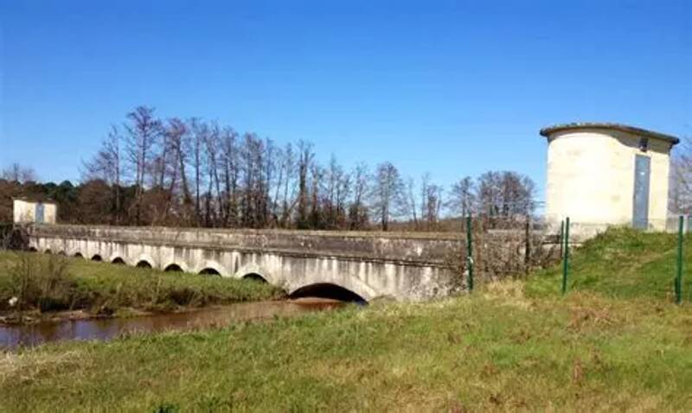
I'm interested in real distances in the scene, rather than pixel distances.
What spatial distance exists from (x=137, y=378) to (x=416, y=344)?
12.0ft

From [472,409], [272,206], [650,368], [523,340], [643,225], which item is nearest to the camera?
[472,409]

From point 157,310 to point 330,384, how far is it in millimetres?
18565

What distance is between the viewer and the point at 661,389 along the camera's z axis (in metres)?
6.57

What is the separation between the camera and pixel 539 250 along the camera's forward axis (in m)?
17.0

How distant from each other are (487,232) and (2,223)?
4828cm

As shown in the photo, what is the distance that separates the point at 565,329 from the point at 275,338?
433cm

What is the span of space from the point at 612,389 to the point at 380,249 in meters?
15.3

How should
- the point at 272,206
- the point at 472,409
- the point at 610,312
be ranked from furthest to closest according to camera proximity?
the point at 272,206, the point at 610,312, the point at 472,409

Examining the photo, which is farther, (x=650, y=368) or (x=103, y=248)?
(x=103, y=248)

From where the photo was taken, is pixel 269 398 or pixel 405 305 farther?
pixel 405 305

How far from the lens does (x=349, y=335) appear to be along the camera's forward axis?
9.66m

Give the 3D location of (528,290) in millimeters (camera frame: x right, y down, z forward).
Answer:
(3999, 1844, 14258)

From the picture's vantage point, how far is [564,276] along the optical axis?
561 inches

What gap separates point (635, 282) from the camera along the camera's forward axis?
1411 cm

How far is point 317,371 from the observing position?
7355 millimetres

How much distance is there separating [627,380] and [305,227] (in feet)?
149

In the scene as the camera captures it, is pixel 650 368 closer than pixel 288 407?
No

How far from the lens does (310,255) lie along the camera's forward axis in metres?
25.3

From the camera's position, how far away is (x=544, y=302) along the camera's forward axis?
12.3 meters

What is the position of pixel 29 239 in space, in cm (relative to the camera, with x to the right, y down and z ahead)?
(-2475, 261, 5106)

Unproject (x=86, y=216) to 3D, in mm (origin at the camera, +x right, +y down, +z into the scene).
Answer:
(-23820, 915, 59969)

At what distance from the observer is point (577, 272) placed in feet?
50.7
